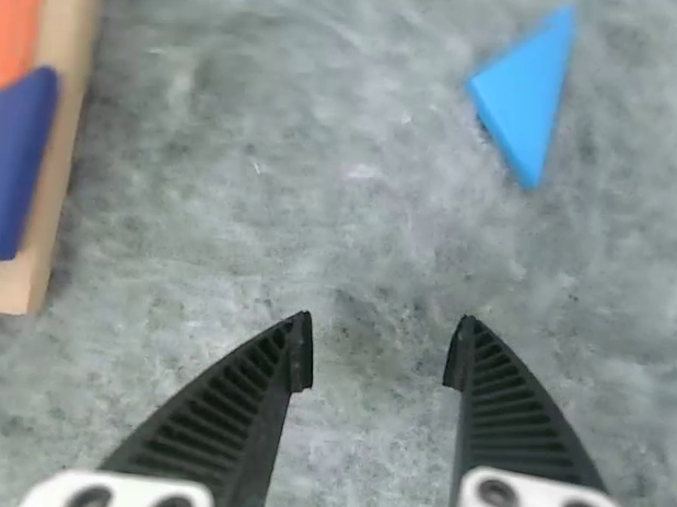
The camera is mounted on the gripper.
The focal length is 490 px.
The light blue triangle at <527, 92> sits 130 mm from the camera.
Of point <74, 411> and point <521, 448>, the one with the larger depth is point <74, 411>.
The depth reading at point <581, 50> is 138 mm.
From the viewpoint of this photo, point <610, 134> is 140 mm away.
